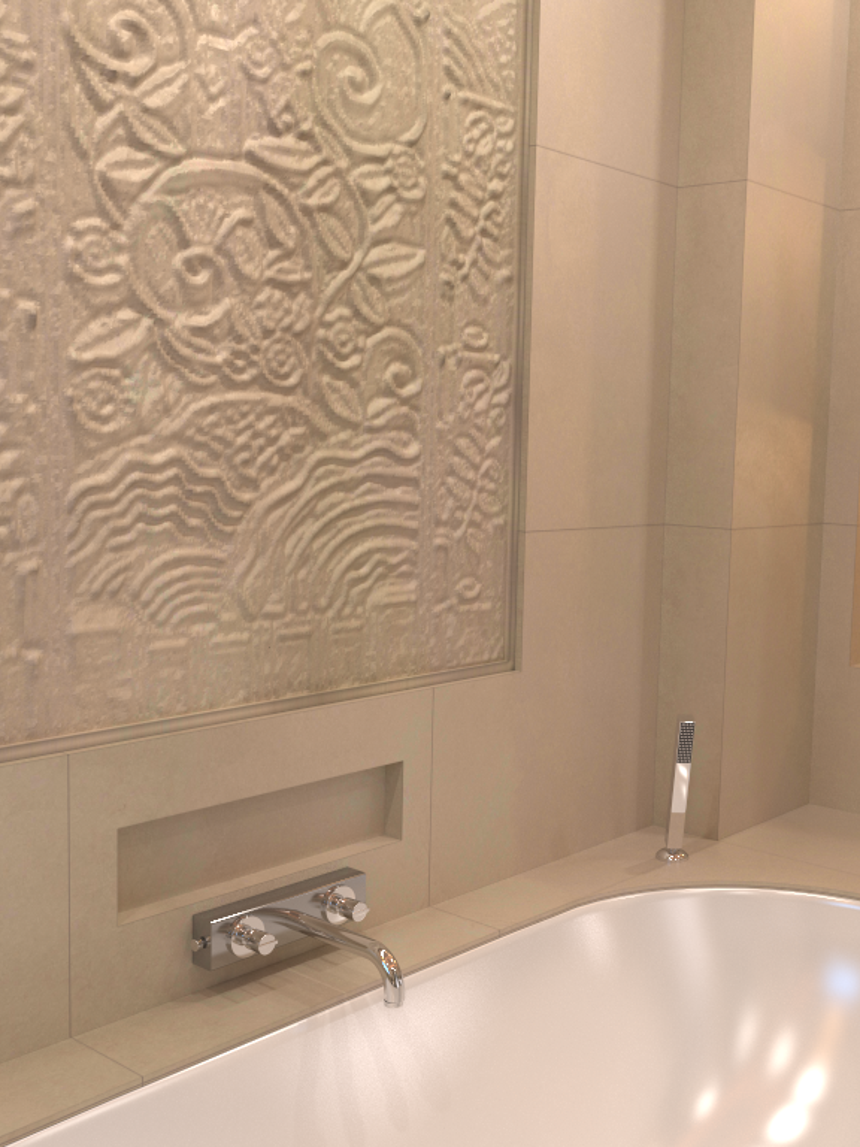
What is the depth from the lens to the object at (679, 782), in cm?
239.0
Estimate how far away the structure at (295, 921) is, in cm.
180.5
